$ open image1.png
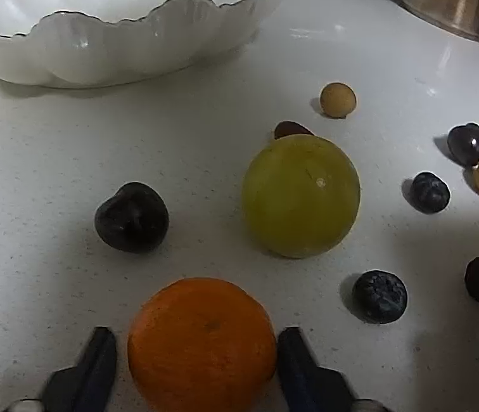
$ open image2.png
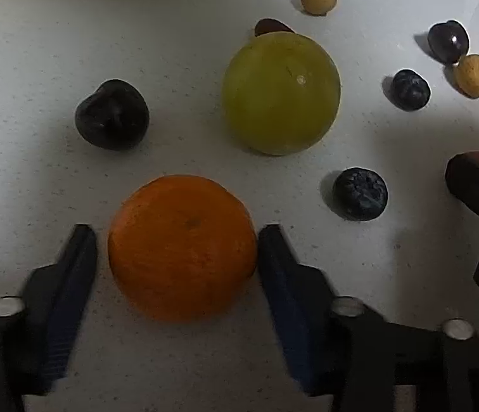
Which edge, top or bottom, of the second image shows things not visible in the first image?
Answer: bottom
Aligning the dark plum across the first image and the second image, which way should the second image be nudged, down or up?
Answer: down
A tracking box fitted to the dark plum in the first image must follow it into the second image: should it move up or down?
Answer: up
